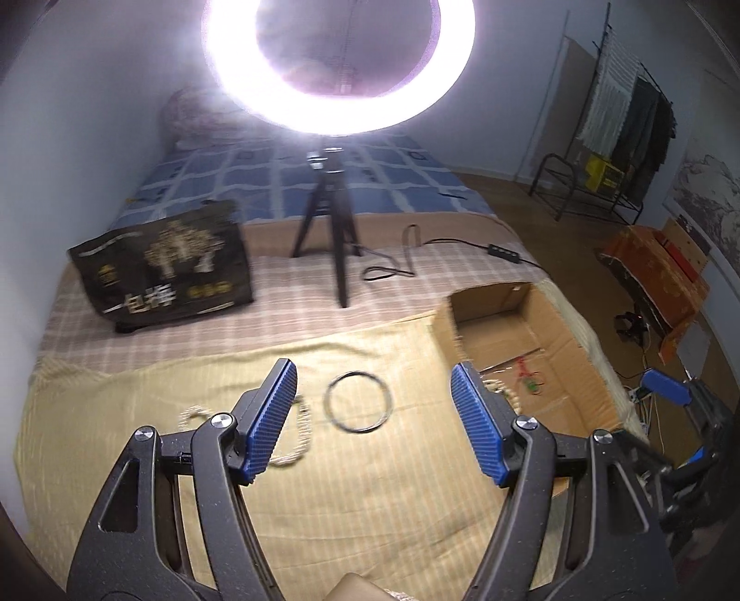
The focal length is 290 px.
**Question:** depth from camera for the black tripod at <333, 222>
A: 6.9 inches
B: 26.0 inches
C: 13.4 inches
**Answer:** C

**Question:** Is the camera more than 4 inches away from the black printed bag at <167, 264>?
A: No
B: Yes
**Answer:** B

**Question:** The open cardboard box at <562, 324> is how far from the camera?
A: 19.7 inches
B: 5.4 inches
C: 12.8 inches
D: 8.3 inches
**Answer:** C

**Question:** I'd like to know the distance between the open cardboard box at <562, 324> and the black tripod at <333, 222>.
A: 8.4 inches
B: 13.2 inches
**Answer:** B

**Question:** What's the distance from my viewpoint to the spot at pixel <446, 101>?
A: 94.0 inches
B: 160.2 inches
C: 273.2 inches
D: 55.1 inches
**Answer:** D

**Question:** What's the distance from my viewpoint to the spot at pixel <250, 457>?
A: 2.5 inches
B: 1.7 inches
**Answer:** A

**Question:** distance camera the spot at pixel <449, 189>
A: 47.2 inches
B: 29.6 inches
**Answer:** B

